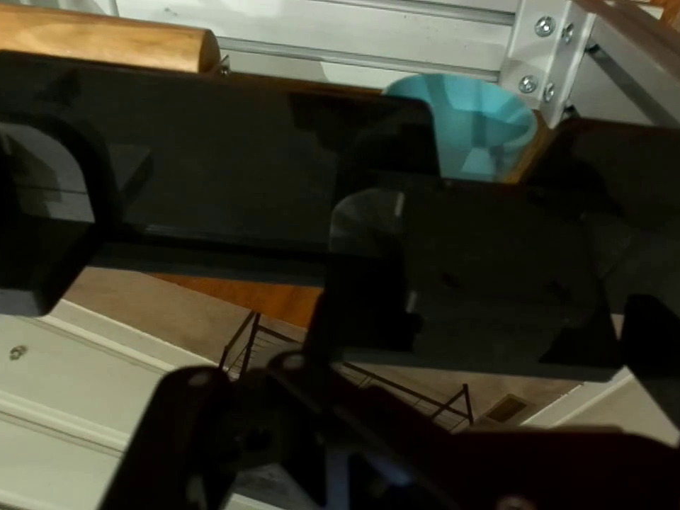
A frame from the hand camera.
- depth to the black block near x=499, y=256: 5 inches
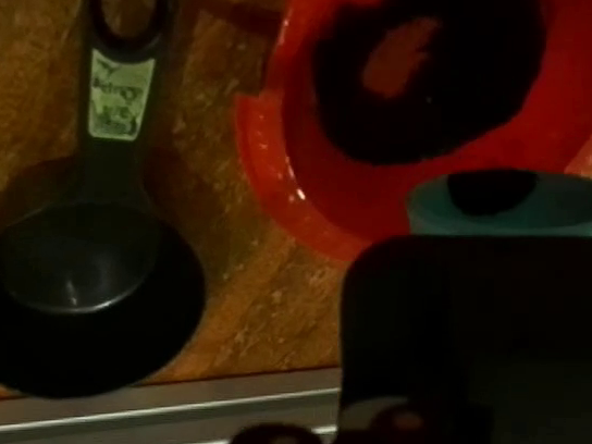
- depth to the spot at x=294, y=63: 10 inches
